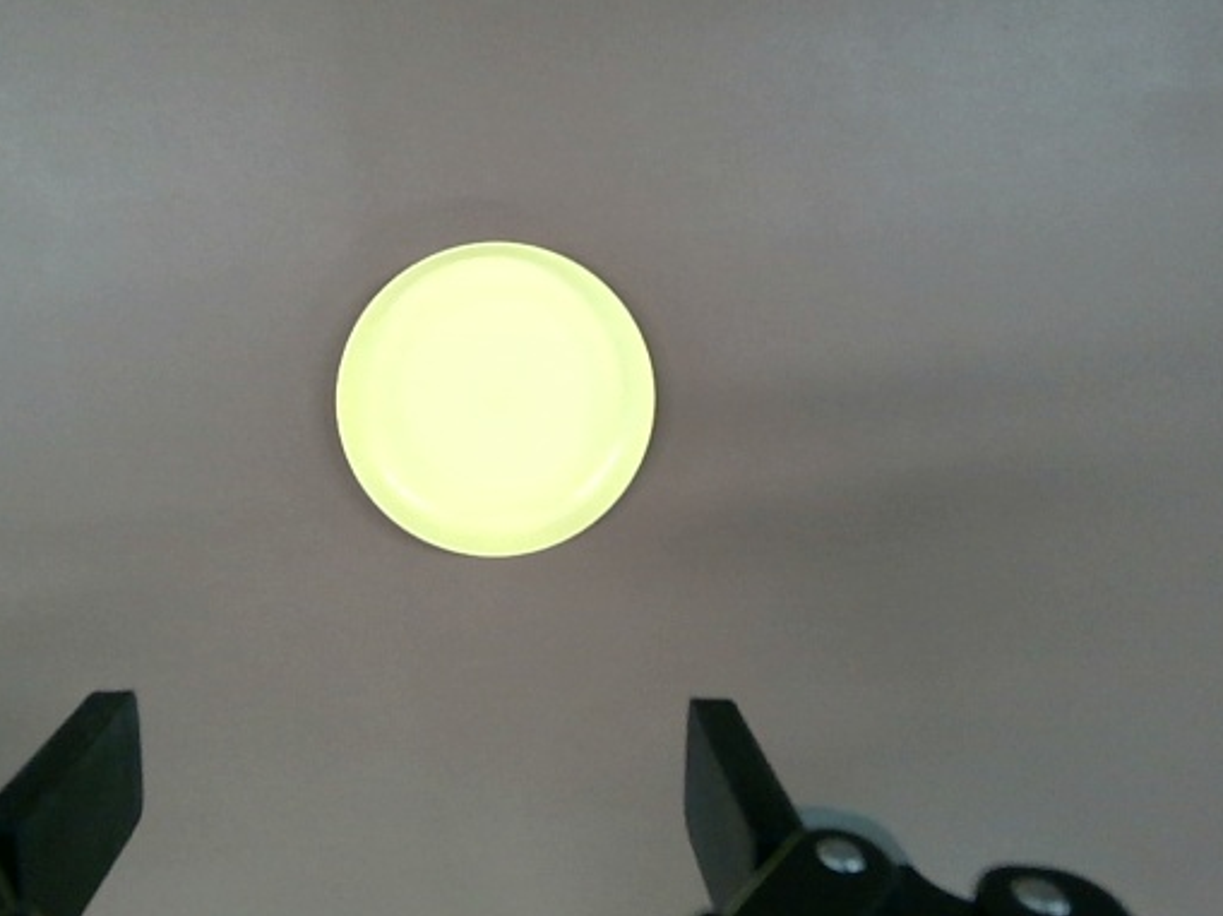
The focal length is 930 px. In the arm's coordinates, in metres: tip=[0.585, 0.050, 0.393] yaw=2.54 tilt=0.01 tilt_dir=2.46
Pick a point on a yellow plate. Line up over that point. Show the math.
Yellow plate: at (496, 395)
Going straight down, the gripper lands at: (451, 408)
Error right in the picture ≈ 0.027 m
Error up in the picture ≈ 0.007 m
Picture right, in the arm's axes = (cos(yaw), sin(yaw)) = (cos(2.54), sin(2.54)) = (-0.824, 0.566)
Picture up, in the arm's axes = (-sin(yaw), cos(yaw)) = (-0.566, -0.824)
Move = error right × picture right + error up × picture up = 0.027 × (-0.824, 0.566) + 0.007 × (-0.566, -0.824) = (-0.026, 0.010) m
Target = tip + move = (0.585, 0.050) + (-0.026, 0.010) = (0.559, 0.060) m
Distance to move = √((-0.026)² + 0.010²) = 0.028 m
Lined up before the move (within 0.02 m)? 0.028 ≥ 0.02, so no
